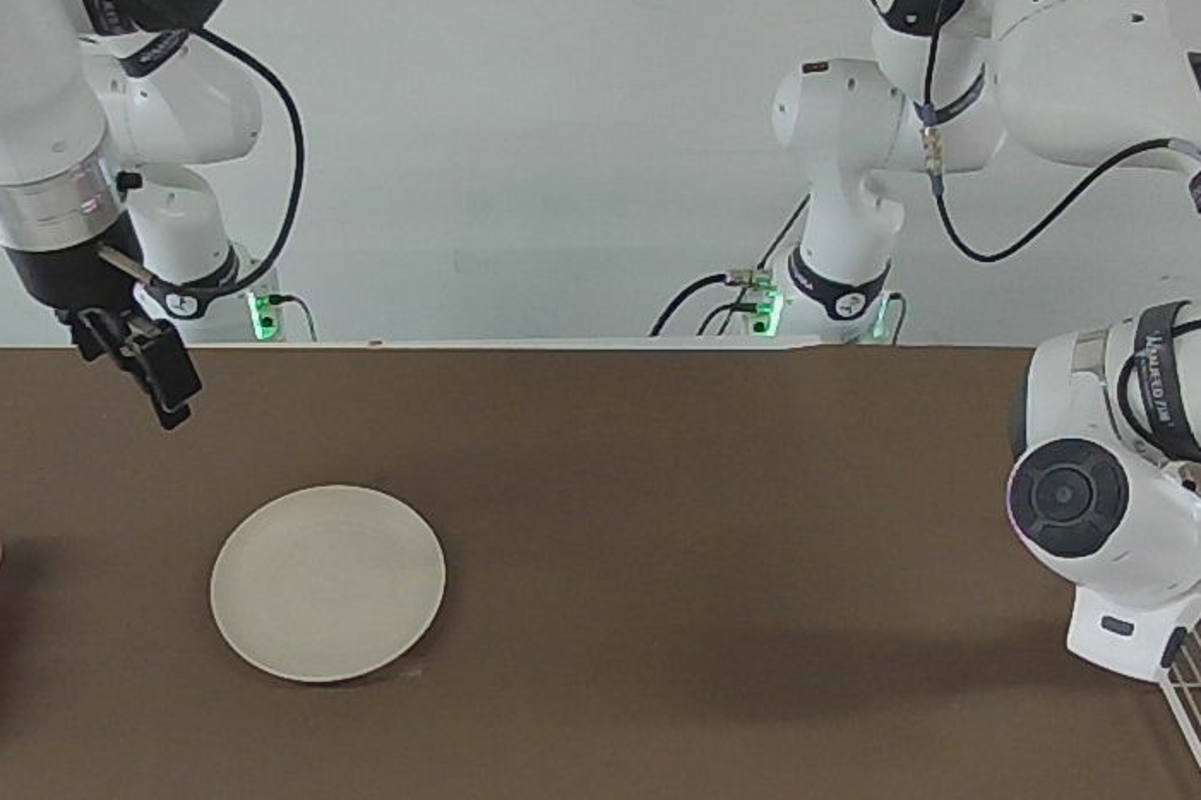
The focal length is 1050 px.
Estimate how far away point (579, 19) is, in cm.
156.2
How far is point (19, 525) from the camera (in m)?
1.082
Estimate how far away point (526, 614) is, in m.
1.036
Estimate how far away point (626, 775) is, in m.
0.940
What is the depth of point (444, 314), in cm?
202.0
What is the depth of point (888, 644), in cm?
101.7
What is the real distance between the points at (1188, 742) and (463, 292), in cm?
140.4
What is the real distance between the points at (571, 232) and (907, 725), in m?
1.201
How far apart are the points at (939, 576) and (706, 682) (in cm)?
27.9
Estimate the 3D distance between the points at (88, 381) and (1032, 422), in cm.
98.7
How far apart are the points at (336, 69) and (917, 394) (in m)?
1.012
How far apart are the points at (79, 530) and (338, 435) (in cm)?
28.6
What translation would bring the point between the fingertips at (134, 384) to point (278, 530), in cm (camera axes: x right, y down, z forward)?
3.1, 9.8, 31.7
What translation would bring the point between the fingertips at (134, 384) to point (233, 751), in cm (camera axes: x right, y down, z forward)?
2.0, 29.9, 19.0
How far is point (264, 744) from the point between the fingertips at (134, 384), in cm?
35.5
